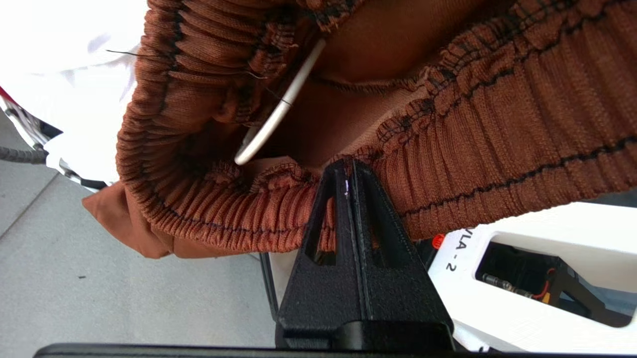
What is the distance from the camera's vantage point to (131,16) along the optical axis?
0.29 metres

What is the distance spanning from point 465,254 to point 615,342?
159 mm

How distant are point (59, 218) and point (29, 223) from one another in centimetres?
5.0

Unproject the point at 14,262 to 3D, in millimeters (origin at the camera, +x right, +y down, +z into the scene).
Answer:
(-599, 154, 625)

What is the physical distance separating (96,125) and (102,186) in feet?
0.26

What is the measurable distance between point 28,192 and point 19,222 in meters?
0.06

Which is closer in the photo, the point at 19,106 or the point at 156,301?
the point at 19,106

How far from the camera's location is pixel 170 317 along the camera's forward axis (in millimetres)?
725

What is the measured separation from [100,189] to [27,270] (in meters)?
0.45

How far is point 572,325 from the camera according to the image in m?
0.27

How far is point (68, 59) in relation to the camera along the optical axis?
11.43 inches

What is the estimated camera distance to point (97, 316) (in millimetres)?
674

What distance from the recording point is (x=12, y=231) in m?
0.63

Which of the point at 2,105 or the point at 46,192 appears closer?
the point at 2,105

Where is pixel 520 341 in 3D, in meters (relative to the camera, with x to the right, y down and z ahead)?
(0.185, 0.145, 0.294)

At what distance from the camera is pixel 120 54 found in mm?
302

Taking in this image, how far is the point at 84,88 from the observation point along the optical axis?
31.1 centimetres

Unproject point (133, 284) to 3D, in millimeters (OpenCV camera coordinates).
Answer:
(-412, 221, 706)

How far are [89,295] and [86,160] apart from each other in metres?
0.47

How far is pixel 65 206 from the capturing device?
0.66 m
